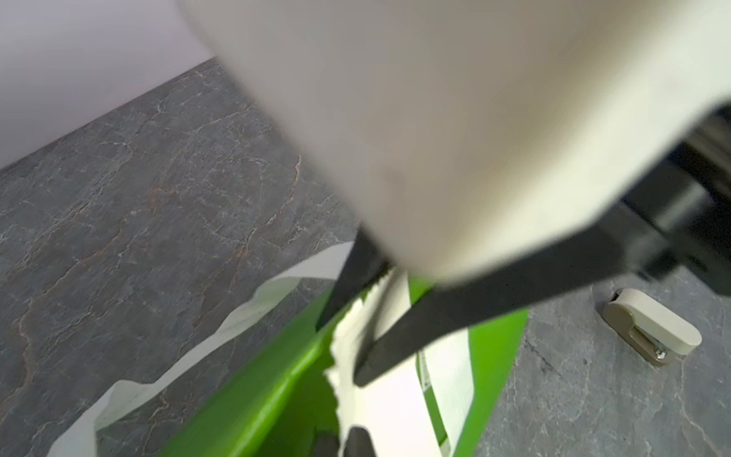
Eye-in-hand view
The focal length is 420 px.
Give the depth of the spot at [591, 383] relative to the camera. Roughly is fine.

Approximately 38 centimeters

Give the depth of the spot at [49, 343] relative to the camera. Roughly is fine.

Approximately 29 centimeters

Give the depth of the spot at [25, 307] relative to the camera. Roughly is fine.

Approximately 30 centimeters

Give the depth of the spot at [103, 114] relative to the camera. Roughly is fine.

Approximately 41 centimeters

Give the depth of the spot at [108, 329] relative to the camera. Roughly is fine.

Approximately 31 centimeters

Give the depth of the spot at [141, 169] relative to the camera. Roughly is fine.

Approximately 38 centimeters

